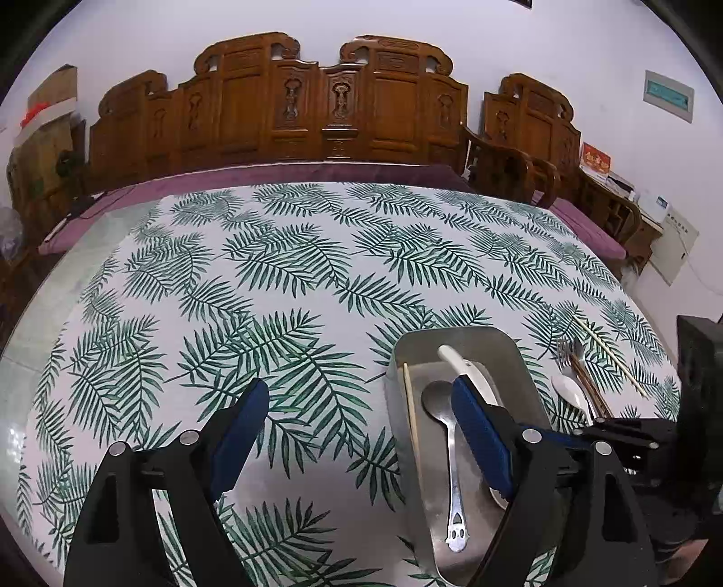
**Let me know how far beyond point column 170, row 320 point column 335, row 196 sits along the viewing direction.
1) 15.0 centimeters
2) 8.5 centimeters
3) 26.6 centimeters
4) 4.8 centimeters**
3

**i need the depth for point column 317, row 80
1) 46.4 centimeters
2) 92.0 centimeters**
2

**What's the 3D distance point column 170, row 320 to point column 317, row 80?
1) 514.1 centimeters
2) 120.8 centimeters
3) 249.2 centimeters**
2

